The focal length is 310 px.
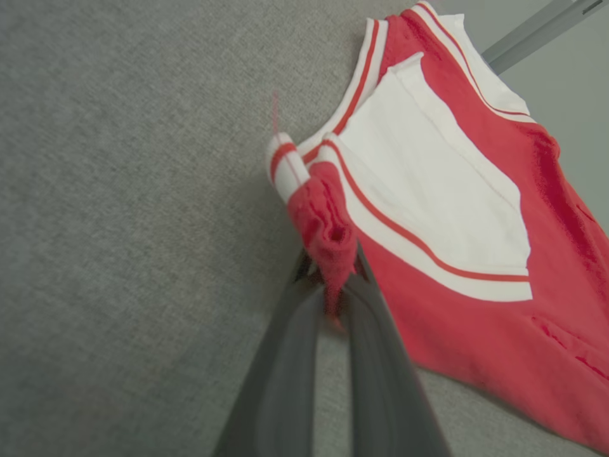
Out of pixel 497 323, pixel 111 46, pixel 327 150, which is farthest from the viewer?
pixel 497 323

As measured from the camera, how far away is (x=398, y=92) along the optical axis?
0.531ft

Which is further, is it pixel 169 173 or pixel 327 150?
pixel 327 150

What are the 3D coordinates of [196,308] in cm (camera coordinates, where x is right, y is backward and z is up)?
(-3.3, -9.8, -2.5)

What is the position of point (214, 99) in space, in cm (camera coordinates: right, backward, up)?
(-3.3, -11.4, 4.7)

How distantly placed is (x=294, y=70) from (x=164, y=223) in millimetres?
89

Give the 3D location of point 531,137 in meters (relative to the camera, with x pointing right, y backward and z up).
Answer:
(0.177, -0.225, 0.071)

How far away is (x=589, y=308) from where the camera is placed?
0.726 feet

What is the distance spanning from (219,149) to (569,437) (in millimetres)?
269

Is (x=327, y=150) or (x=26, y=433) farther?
(x=327, y=150)

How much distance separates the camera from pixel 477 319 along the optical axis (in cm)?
15.5

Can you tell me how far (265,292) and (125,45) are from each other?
95mm

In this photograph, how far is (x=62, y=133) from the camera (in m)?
0.089

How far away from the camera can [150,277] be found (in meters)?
0.094

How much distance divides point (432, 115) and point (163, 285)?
0.162 m

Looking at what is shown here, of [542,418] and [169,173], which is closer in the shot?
[169,173]

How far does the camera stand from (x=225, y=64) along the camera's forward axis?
0.391 ft

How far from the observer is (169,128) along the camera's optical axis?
103mm

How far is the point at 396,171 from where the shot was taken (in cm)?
14.9

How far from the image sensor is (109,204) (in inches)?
3.60

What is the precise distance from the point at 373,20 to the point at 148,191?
0.159 m

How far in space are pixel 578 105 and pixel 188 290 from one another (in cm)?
85.1

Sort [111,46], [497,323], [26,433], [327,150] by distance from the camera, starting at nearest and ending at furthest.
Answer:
[26,433], [111,46], [327,150], [497,323]
